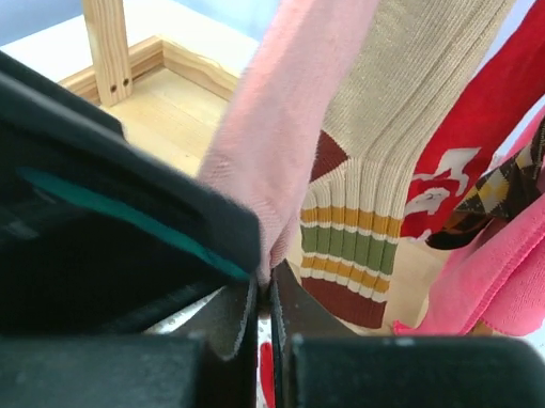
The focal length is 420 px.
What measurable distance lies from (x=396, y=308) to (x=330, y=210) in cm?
19.7

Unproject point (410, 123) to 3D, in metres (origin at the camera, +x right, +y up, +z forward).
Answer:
(0.075, 0.044, 0.227)

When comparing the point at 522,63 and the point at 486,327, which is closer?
the point at 522,63

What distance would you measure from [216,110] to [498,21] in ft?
1.487

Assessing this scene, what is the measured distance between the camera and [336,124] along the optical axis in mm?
237

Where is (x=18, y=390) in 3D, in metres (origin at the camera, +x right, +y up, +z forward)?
(-0.020, -0.014, 0.032)

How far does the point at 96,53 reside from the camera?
509 millimetres

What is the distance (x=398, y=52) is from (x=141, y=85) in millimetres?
485

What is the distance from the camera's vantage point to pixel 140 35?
2.295 feet

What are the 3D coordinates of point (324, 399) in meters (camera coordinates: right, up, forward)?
(0.004, -0.015, 0.031)

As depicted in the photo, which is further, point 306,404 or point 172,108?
point 172,108

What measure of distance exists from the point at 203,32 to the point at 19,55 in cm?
29.6

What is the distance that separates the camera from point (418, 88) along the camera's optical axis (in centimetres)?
20.9

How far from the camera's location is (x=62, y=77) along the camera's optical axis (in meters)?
0.598

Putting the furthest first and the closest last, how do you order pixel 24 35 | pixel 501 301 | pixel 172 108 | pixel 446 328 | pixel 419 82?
pixel 24 35 > pixel 172 108 > pixel 446 328 > pixel 501 301 > pixel 419 82

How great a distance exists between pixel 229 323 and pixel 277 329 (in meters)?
0.010

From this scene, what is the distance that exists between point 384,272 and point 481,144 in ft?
0.365

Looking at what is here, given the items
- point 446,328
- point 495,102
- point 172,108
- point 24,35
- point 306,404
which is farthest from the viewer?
point 24,35

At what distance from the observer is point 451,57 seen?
194mm

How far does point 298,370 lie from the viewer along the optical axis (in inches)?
1.39

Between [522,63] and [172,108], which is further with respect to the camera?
[172,108]

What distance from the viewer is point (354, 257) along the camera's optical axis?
316 mm

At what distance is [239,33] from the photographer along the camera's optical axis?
2.477 ft
